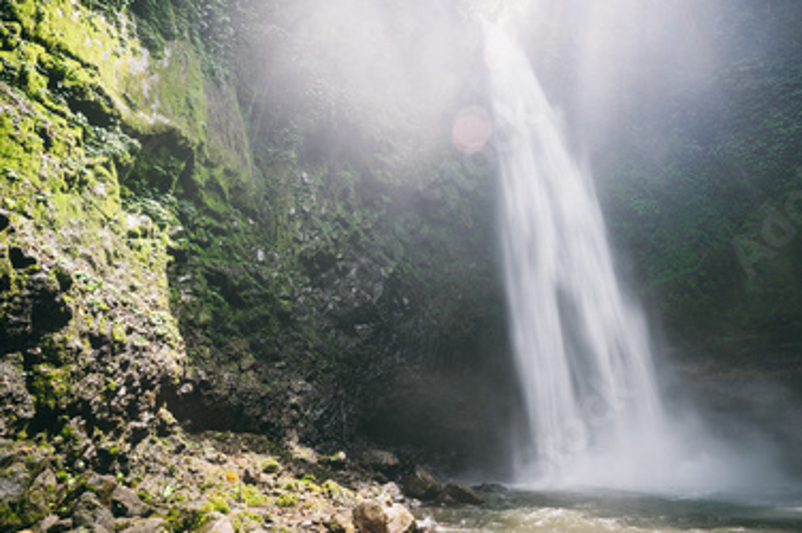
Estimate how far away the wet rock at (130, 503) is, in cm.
376.0
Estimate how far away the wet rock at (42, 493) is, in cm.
314.3
